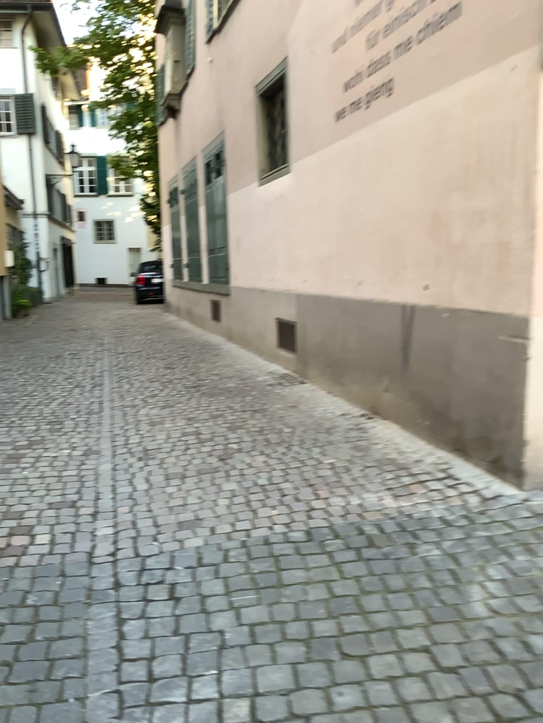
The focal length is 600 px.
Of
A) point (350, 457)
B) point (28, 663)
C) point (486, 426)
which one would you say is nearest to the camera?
point (28, 663)

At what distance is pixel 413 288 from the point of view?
4.05 m

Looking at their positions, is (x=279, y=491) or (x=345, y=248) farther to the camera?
(x=345, y=248)

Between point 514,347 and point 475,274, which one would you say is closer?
point 514,347

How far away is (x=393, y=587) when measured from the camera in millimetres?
2303

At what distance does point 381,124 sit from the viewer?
4273 mm

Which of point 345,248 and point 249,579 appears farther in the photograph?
point 345,248

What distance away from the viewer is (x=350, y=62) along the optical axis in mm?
4672

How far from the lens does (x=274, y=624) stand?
6.94 feet

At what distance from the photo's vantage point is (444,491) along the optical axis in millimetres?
3139

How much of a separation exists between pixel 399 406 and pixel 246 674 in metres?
2.68

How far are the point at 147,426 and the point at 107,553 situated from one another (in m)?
1.99

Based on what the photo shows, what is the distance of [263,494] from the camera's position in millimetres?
3275

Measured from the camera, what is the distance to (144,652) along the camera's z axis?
1992 millimetres

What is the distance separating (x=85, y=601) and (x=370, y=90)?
3.86 metres

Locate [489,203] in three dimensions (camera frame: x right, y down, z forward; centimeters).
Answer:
(118, -81, 324)

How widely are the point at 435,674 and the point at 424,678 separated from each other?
0.04 m

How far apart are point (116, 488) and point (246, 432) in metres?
1.23

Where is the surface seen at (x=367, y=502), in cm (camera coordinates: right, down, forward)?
(50, 77, 309)

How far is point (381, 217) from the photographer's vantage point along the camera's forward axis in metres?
4.36

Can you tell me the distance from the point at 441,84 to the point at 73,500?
3.20 metres

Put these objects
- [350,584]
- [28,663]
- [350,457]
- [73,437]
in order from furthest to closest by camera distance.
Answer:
[73,437]
[350,457]
[350,584]
[28,663]

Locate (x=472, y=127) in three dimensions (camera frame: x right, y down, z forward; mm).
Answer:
(1120, -1257, 3328)
